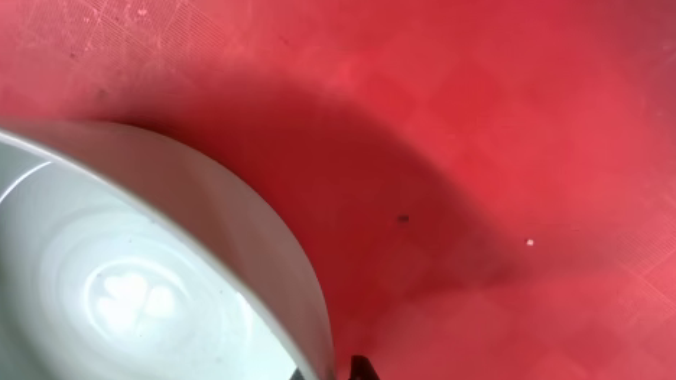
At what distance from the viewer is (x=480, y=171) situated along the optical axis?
98 mm

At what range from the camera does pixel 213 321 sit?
11.6 centimetres

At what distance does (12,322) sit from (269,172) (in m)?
0.08

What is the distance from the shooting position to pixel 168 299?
0.379 feet

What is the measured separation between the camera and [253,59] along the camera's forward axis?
96mm

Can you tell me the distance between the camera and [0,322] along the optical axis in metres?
0.12

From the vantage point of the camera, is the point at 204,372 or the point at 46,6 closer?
the point at 46,6

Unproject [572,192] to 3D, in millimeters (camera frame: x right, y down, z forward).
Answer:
(49, 1, 97)

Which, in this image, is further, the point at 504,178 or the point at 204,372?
the point at 204,372

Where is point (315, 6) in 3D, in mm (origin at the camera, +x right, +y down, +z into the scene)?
(-4, -35, 91)

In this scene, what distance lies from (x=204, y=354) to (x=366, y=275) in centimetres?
4.8

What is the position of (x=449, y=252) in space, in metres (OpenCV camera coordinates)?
(0.025, 0.014, 0.105)

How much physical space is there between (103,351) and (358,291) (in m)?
0.07

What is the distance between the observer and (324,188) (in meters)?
0.10

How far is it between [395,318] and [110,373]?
8.0cm

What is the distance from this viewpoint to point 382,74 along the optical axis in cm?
9.4

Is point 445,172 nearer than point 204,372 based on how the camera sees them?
Yes

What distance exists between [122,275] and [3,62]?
0.05 m

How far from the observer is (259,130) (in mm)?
101

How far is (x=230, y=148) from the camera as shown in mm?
103

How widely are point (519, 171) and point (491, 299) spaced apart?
1.24 inches
